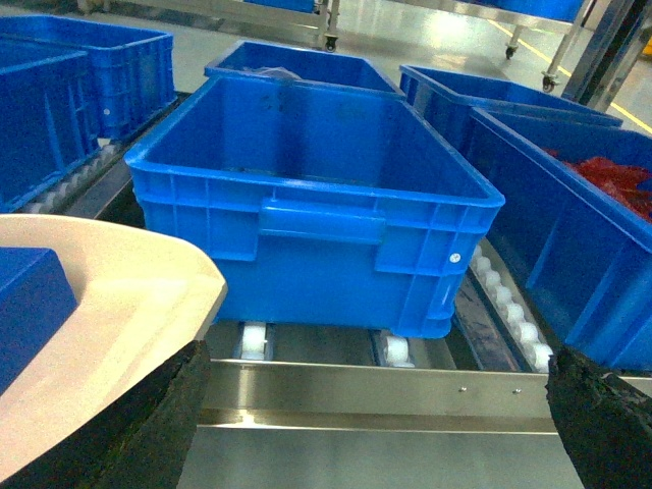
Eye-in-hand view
Input: What's the 3D distance the spot at pixel (303, 222) to the roller shelf at (387, 351), in cm?
Output: 16.3
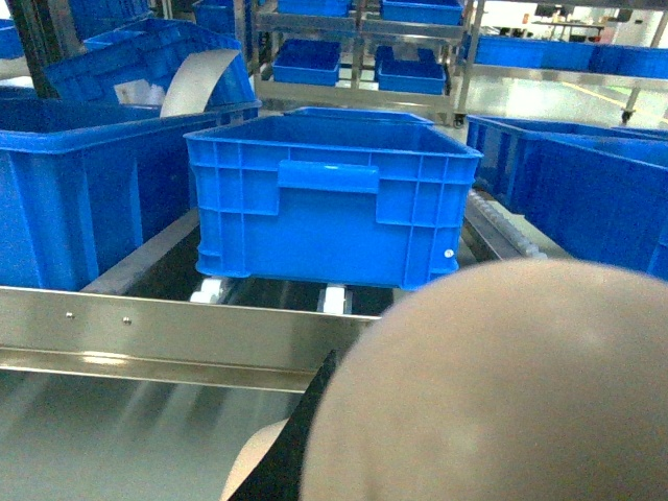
Input: What's the 3D distance the spot at pixel (85, 290) to the spot at pixel (195, 150), in cm?
Output: 18.5
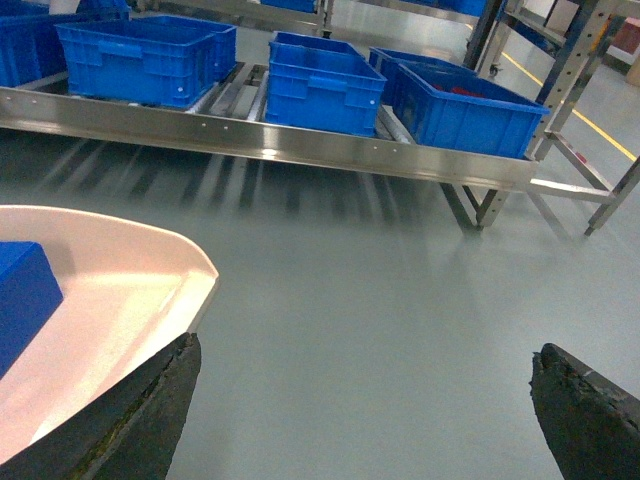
Input: What's the 3D distance the tray at (151, 271) to the low steel shelf at (271, 140), in cm?
Output: 90.3
